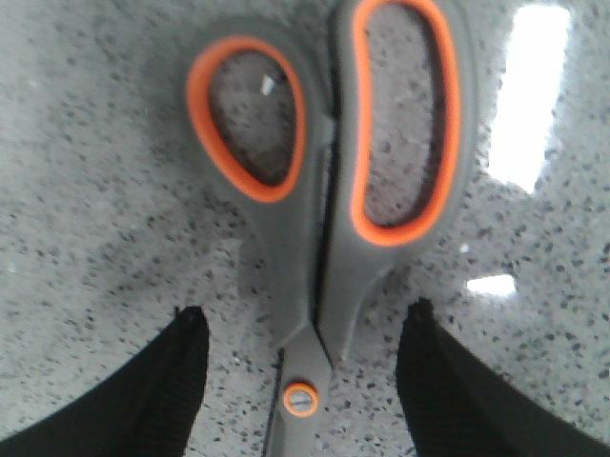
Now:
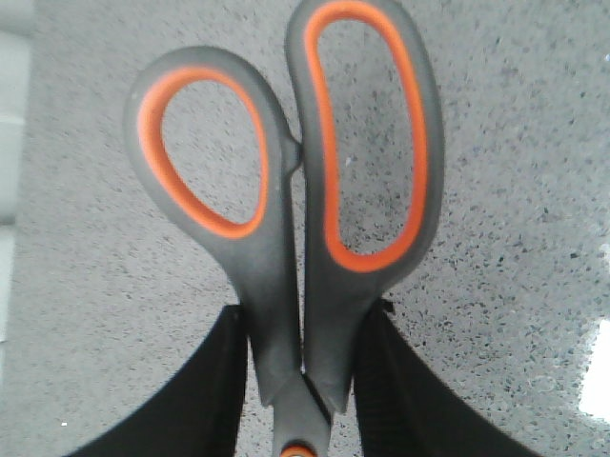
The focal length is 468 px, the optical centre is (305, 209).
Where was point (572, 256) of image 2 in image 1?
out of view
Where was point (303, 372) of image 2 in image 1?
moved
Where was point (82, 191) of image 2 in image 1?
out of view
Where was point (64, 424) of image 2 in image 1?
out of view
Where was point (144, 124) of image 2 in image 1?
moved
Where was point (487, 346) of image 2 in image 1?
[580, 407]
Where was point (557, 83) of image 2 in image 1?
out of view
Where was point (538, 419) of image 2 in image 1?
out of view
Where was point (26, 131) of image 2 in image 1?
out of view
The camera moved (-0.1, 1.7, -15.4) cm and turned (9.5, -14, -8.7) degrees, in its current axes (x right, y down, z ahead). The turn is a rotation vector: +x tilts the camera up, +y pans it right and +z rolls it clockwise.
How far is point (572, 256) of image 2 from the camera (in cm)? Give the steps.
In image 1: out of view, so can't triangulate
Depth ≈ 23.9 cm
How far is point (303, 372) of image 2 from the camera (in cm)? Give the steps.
In image 1: it moved, so can't triangulate
Depth ≈ 11.3 cm
